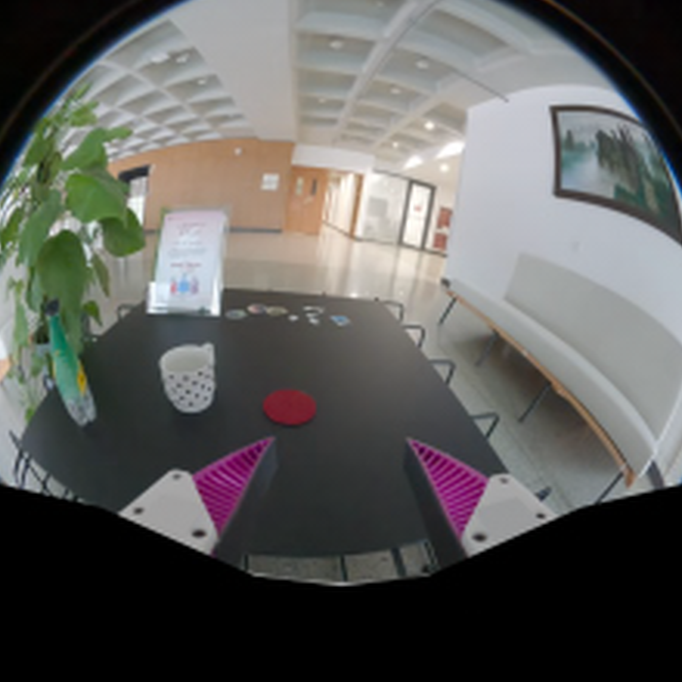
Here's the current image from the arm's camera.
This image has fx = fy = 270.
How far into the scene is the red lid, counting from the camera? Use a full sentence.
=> The distance between the lens and the red lid is 446 millimeters.
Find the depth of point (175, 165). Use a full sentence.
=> The depth of point (175, 165) is 5128 millimeters.
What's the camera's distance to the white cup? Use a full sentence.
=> Looking through the camera, the white cup is about 347 millimeters away.
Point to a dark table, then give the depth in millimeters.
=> (320, 429), 409 millimeters
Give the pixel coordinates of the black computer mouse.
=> I'd need a view that shows the black computer mouse, and this one doesn't.
